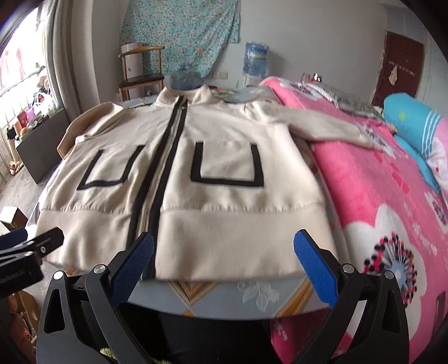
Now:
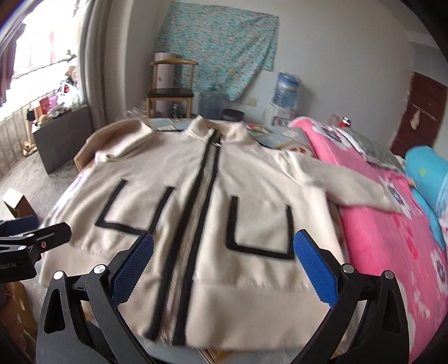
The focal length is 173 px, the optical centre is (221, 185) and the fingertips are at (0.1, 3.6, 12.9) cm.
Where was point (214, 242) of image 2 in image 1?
[178, 177]
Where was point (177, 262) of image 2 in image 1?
[146, 199]
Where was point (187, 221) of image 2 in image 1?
[156, 167]
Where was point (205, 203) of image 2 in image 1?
[171, 151]
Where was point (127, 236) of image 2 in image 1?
[103, 189]
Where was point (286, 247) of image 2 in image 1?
[253, 176]
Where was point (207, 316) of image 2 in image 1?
[173, 242]
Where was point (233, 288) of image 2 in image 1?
[198, 212]
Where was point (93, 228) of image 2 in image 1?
[76, 192]
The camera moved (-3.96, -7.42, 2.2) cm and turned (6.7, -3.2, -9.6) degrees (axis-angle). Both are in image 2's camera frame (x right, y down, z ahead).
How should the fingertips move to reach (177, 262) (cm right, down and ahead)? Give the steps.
Same point in image 1: (146, 199)
Lens distortion: too large to triangulate
Depth ≈ 21.1 cm
Right of the camera ≈ -5.9 cm
Down from the camera ≈ 10.3 cm
From the fingertips = (right, down, depth) - fingertips = (-5.9, 10.3, 21.1) - (0.1, 3.6, 12.9) = (-6.0, 6.7, 8.2) cm
Between the fingers? no
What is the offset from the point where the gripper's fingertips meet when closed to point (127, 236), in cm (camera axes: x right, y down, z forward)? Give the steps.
Same point in image 1: (103, 189)
Lens distortion: too large to triangulate
Depth ≈ 22.1 cm
Right of the camera ≈ -14.1 cm
Down from the camera ≈ 7.6 cm
From the fingertips = (right, down, depth) - fingertips = (-14.1, 7.6, 22.1) - (0.1, 3.6, 12.9) = (-14.2, 4.0, 9.2) cm
Between the fingers? no
